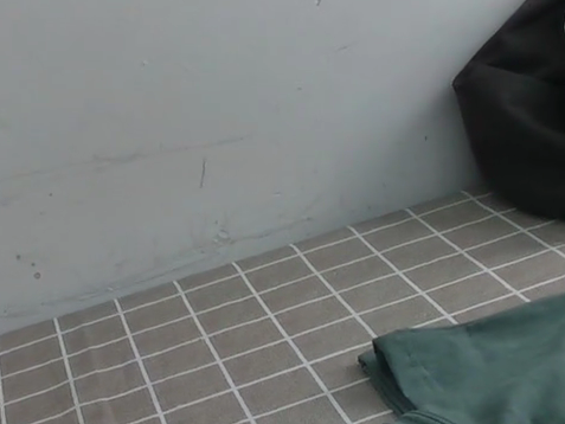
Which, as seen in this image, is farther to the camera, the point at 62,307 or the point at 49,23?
the point at 62,307

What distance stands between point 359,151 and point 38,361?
0.933 ft

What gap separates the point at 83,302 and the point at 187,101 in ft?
0.570

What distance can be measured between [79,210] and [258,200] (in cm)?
13.4

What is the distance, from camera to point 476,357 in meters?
0.605

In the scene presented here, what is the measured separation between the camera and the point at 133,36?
729mm

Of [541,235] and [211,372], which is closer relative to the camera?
[211,372]

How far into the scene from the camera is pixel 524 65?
0.765 m

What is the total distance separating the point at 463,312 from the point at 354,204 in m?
0.177

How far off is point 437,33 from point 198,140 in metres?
0.191

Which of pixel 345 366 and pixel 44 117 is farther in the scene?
pixel 44 117

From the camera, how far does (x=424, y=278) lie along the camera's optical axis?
733mm

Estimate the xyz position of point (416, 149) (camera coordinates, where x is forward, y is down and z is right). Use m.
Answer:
(0.826, -0.047, 0.102)

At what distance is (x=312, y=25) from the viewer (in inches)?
30.06

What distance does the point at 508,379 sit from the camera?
540 millimetres

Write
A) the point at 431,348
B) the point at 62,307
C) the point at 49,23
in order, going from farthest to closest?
the point at 62,307
the point at 49,23
the point at 431,348

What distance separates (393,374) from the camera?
60.0cm

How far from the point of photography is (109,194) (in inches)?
30.34

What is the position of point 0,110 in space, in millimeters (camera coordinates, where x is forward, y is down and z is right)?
(723, -69, -192)

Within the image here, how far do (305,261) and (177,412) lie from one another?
7.84 inches

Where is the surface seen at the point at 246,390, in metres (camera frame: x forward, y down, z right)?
(0.645, 0.109, -0.022)

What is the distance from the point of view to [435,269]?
0.741 metres

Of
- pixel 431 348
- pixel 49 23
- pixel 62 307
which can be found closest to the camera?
pixel 431 348
